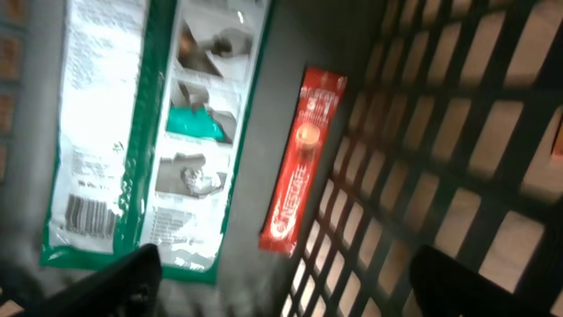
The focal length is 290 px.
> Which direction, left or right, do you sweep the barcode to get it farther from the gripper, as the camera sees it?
Left
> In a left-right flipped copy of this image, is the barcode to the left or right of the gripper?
Right
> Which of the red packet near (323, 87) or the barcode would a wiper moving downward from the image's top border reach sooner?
The red packet
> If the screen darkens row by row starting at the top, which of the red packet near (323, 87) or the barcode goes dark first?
The red packet
